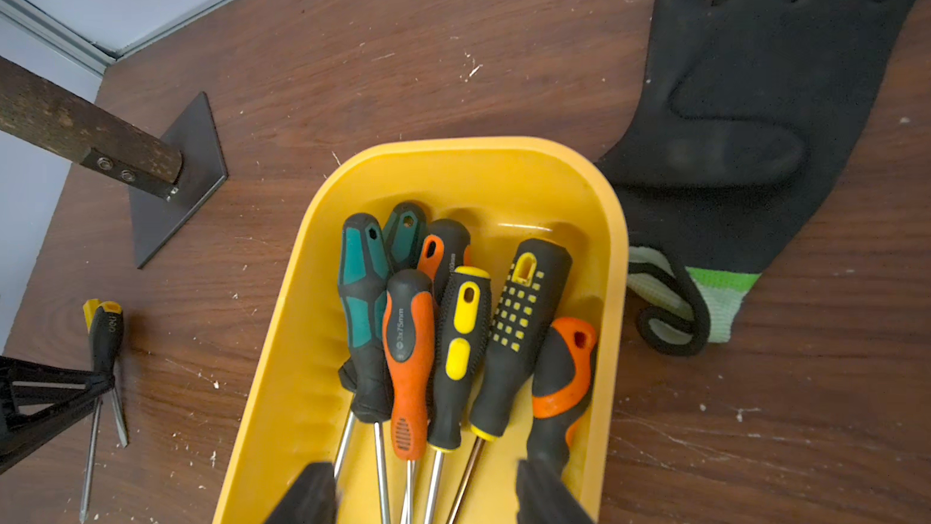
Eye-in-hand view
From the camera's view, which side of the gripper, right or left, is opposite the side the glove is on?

left

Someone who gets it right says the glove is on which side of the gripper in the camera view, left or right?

right

